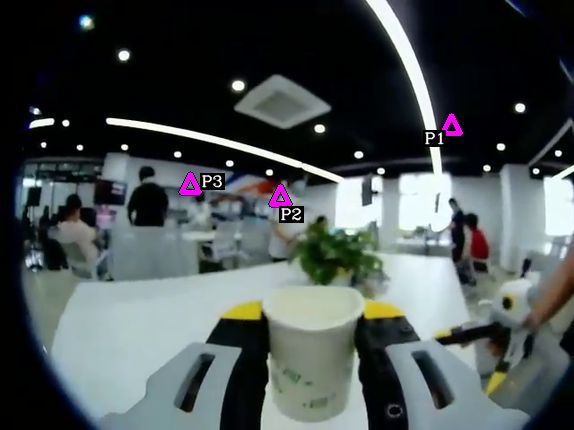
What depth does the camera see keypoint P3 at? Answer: 14.3 feet.
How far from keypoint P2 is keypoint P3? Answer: 13.1 feet.
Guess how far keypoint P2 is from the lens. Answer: 5.5 feet.
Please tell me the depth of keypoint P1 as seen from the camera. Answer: 7.6 feet.
